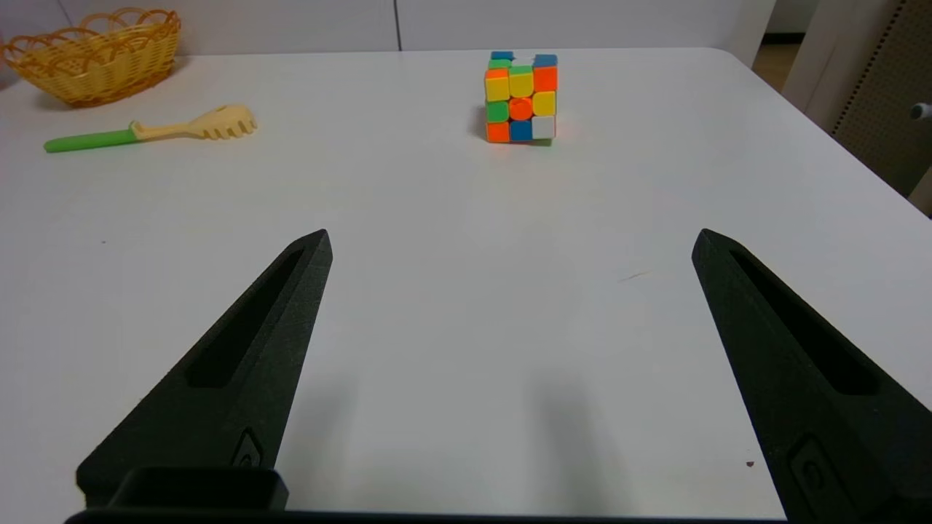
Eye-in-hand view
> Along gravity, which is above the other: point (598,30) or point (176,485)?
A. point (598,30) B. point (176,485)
B. point (176,485)
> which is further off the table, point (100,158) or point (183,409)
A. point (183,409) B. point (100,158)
A. point (183,409)
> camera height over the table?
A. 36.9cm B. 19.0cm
B. 19.0cm
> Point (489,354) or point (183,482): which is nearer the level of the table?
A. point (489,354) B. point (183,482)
A. point (489,354)
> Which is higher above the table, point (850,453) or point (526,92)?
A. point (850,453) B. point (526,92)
A. point (850,453)
